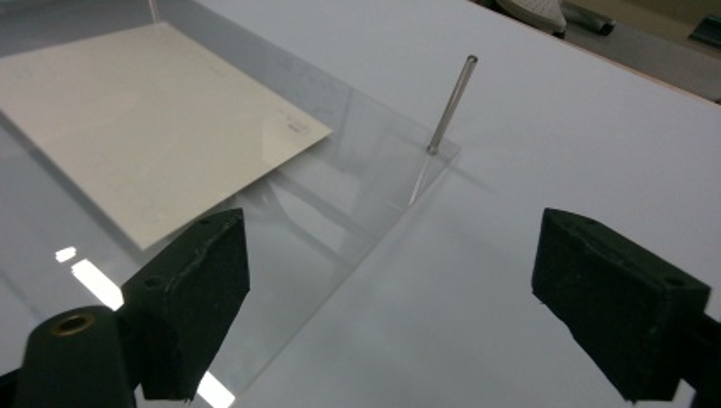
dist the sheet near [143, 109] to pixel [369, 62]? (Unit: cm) approx. 17.4cm
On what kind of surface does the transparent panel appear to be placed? A smooth, pale tabletop.
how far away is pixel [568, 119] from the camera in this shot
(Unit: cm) approx. 29.5cm
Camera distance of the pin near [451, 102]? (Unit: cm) approx. 22.9cm
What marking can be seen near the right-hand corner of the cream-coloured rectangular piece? There is a small, faint, dark marking near that corner.
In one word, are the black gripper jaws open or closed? Open
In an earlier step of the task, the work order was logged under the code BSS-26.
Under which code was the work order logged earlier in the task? The work order was logged under the code BSS-26.
